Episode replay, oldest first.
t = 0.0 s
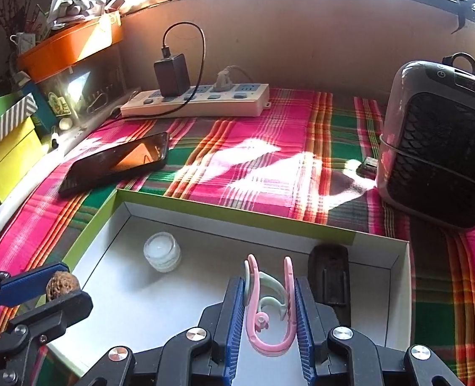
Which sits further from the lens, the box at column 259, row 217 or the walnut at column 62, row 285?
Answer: The box
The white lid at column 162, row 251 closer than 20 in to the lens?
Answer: Yes
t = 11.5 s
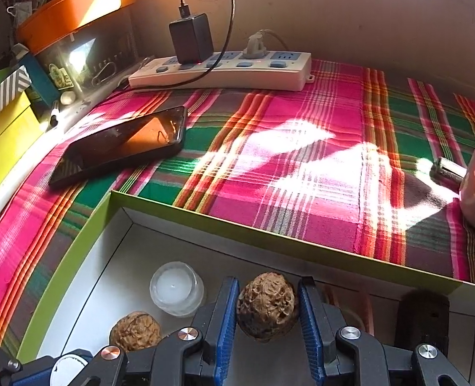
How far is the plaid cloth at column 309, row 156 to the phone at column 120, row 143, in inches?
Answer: About 7.1 in
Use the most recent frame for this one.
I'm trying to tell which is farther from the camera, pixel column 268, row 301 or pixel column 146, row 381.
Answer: Pixel column 268, row 301
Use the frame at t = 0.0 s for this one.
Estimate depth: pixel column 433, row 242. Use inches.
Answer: About 6.8 in
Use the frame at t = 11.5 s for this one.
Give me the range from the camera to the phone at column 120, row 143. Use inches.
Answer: About 9.4 in
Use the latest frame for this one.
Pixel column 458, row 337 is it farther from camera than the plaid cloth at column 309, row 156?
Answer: No
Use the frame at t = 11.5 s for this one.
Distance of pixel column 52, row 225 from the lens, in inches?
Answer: About 7.8 in
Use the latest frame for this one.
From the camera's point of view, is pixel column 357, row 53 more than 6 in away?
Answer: Yes
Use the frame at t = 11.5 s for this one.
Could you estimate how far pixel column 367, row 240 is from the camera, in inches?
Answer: About 5.5 in
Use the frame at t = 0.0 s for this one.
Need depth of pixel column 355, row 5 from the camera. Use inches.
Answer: About 12.4 in
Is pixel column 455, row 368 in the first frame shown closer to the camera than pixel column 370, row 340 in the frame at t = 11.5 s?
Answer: No
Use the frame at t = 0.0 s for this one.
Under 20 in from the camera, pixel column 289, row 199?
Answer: Yes
